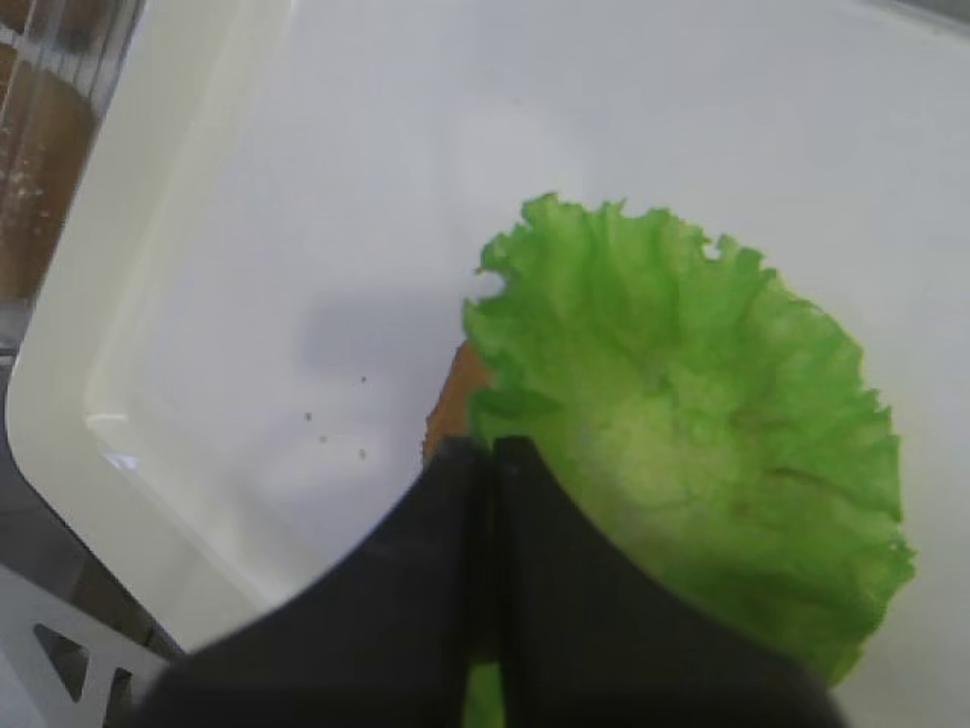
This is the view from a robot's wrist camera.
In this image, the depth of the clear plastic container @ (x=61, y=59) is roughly 0.278 metres.
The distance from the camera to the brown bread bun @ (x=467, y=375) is 0.185 metres.
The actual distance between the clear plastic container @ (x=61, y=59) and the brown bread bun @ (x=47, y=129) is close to 0.026 metres.
